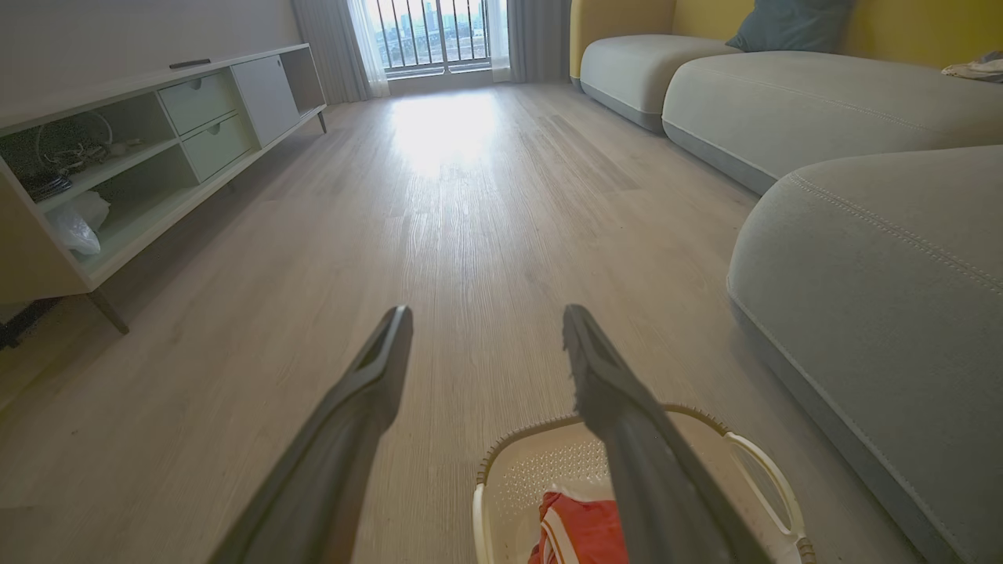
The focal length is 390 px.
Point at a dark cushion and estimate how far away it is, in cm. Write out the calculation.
Location: (791, 23)
Endpoints: (740, 26), (846, 26)
Span in pixels = 846 - 740 = 106 px
Actual span ~ 38.1 cm
Depth = focal length * actual span / span in pixels = 390 * 38.1 / 106 = 140.2 cm
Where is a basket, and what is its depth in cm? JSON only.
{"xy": [517, 485], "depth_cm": 47.0}
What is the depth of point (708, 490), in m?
0.06
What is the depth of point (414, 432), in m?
0.64
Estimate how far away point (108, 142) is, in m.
0.98
